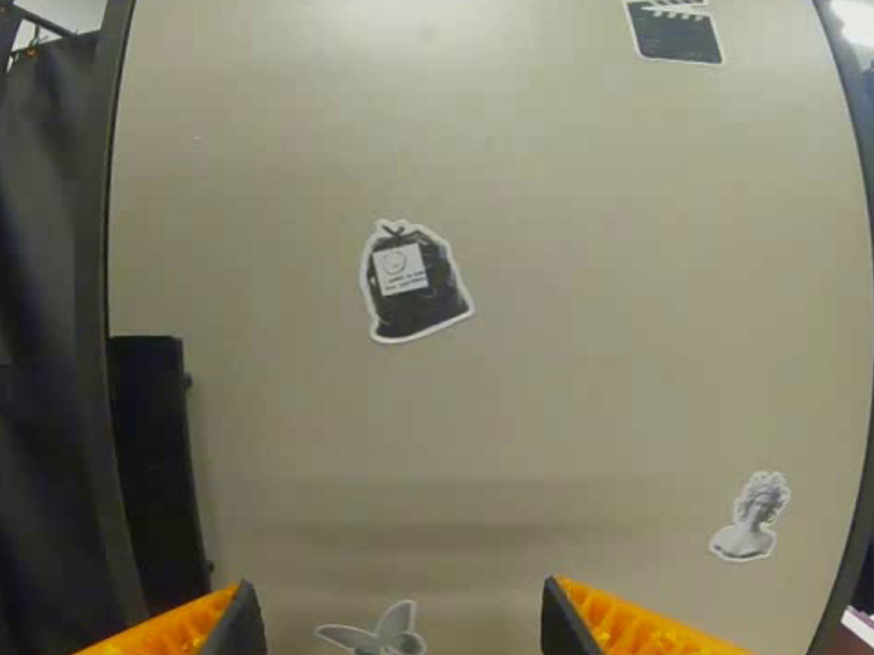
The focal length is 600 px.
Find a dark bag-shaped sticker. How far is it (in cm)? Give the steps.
Location: (409, 278)
Opposite edges: (364, 292), (453, 259)
Size in pixels = sqrt((453 - 364)**2 + (292 - 259)**2) = 95 px
True size ~ 3.7 cm
Distance = focal length * true size / size in pixels = 600 * 3.7 / 95 = 23.4 cm
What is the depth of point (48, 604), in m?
0.857
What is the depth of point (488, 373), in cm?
22.5
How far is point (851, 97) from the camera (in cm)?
20.6
